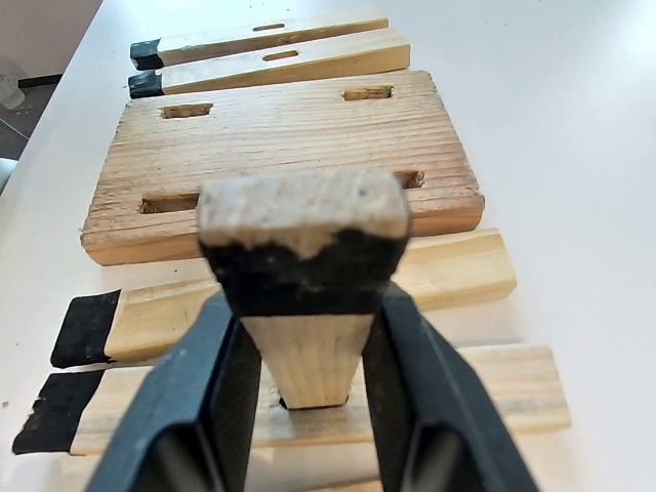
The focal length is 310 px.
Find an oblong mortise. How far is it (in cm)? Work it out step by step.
Position in the image: (182, 110)
Edges: (161, 112), (210, 109)
Apparent span = √((210 − 161)² + (112 − 109)²) = 49 px
True span ≈ 3.4 cm
Depth = focal length × true span / apparent span = 310 × 3.4 / 49 = 21.5 cm
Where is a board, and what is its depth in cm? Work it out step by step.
Position in the image: (176, 142)
Edges: (97, 183), (462, 148)
Apparent span = √((462 − 97)² + (183 − 148)²) = 367 px
True span ≈ 21.0 cm
Depth = focal length × true span / apparent span = 310 × 21.0 / 367 = 17.7 cm
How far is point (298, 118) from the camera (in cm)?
20.0
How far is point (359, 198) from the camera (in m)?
0.052
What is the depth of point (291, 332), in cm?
6.6
